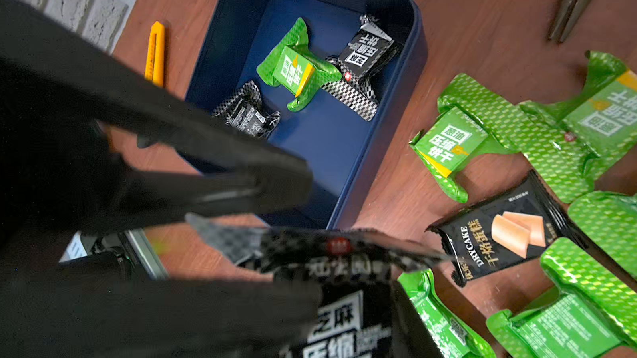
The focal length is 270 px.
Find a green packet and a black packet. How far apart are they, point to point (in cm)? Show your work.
Green packet: at (591, 315), depth ~ 15.9 cm
Black packet: at (463, 230), depth ~ 18.9 cm
Offset in the image plane ~ 7.3 cm
Depth offset = 18.9 - 15.9 = 3.0 cm
Total distance = sqrt(offset in the image plane**2 + depth offset**2) = sqrt(7.3**2 + 3.0**2) = 7.9 cm
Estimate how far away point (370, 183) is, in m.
0.227
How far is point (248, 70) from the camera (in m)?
0.301
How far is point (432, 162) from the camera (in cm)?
19.6
